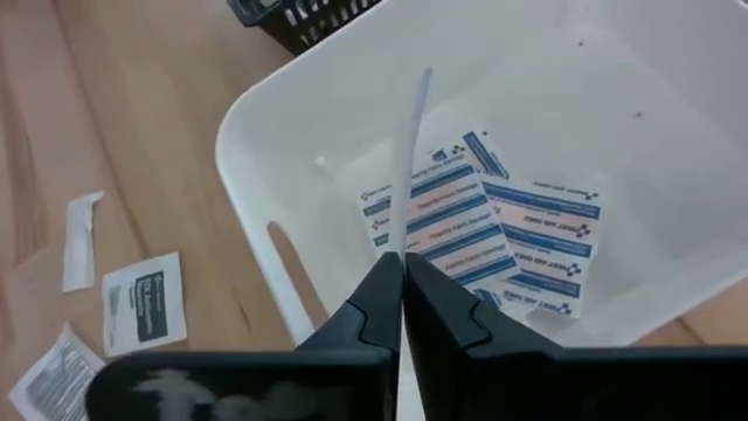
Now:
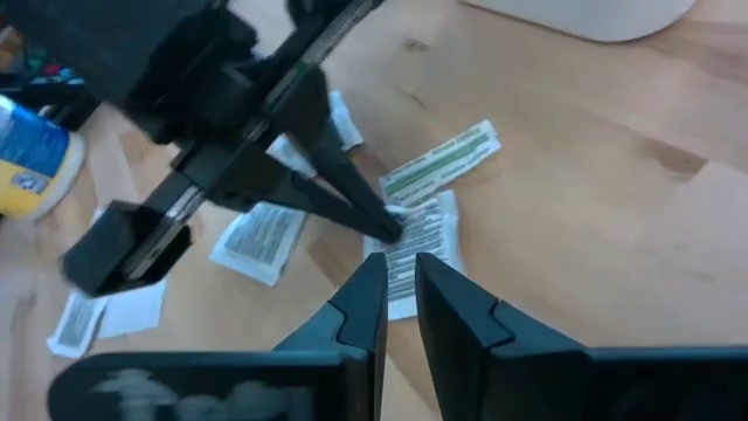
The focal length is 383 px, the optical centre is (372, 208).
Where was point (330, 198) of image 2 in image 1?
out of view
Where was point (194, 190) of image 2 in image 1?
out of view
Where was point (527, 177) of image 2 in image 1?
out of view
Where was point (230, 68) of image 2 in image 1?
out of view
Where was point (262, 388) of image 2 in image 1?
on the gripper
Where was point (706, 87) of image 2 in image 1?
out of view
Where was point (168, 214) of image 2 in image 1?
out of view
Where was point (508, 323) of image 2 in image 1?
on the gripper
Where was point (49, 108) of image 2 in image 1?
out of view
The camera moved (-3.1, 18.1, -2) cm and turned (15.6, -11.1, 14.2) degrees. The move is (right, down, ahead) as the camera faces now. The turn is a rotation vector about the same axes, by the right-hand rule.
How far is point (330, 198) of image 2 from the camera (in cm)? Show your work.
In image 1: out of view, so can't triangulate
Depth ≈ 16.3 cm
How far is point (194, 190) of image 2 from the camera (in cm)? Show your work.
In image 1: out of view, so can't triangulate
Depth ≈ 14.8 cm
